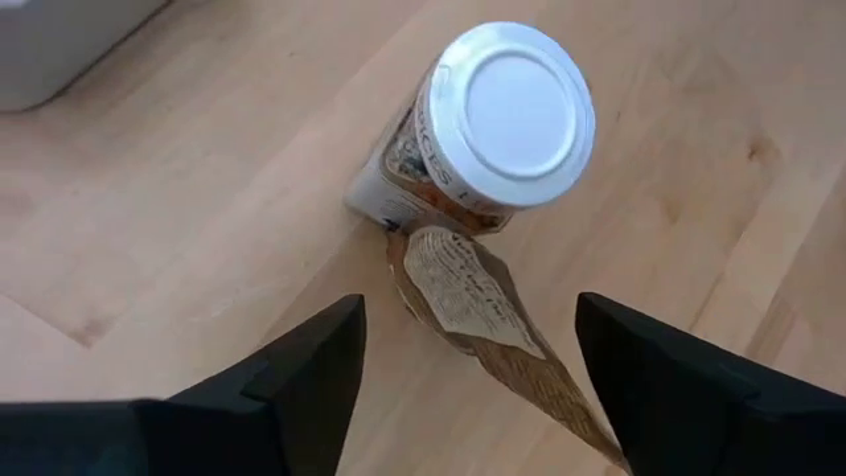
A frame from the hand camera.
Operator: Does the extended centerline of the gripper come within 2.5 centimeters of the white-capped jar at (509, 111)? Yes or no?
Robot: No.
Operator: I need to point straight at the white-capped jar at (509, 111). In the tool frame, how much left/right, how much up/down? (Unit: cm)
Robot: Move the gripper 0.9 centimeters to the right and 5.0 centimeters up.
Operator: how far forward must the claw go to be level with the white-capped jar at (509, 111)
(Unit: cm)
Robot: 0.6 centimeters in the pointing direction.
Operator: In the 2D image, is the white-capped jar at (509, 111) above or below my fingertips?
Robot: The white-capped jar at (509, 111) appears above the fingertips in the 2D image.
